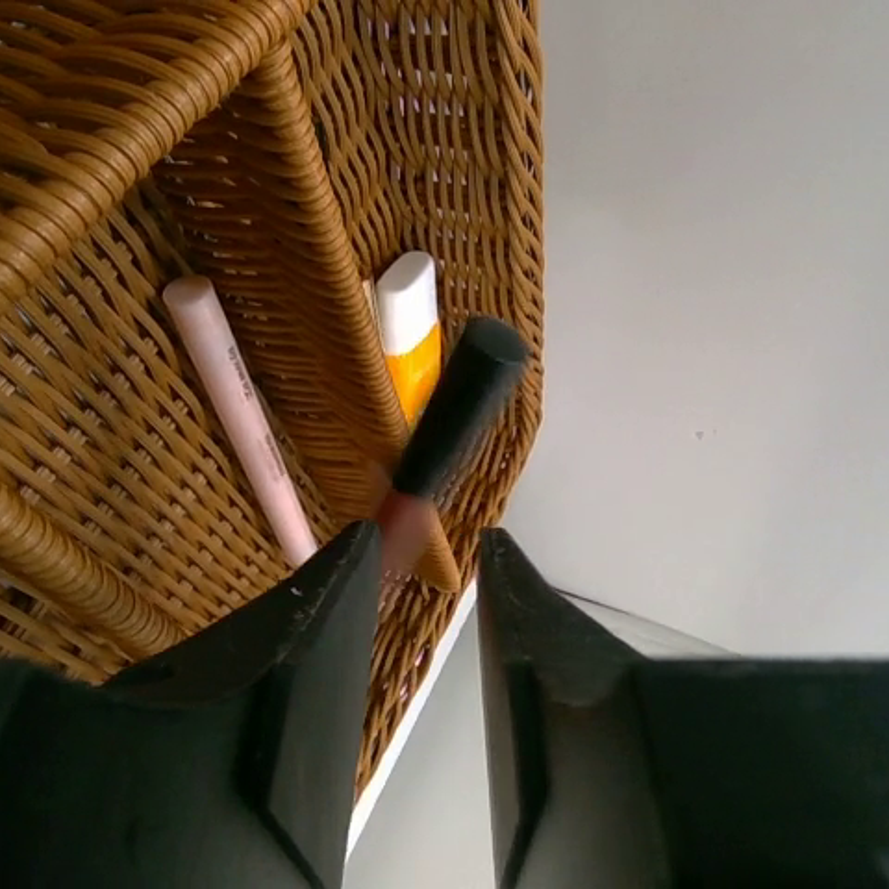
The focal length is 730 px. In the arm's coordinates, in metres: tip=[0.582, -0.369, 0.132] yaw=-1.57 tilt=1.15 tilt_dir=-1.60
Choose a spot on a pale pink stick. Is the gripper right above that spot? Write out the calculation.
Pale pink stick: pixel (189, 297)
Spot straight below the gripper: (85, 404)
Gap right in the image: about 0.032 m
Gap up in the image: about 0.012 m
Image right, in the arm's axes = (cos(yaw), sin(yaw)) = (cos(-1.57), sin(-1.57)) = (0.001, -1.000)
Image up, in the arm's axes = (-sin(yaw), cos(yaw)) = (1.000, 0.001)
Move = gap right * image right + gap up * image up = 0.032 * (0.001, -1.000) + 0.012 * (1.000, 0.001) = (0.012, -0.032) m
Goal = tip + move = (0.582, -0.369) + (0.012, -0.032) = (0.594, -0.401) m
Length of the move = sqrt(0.012^2 + (-0.032)^2) = 0.034 m
Lined up (within 0.02 m)? 0.034 >= 0.02, so no
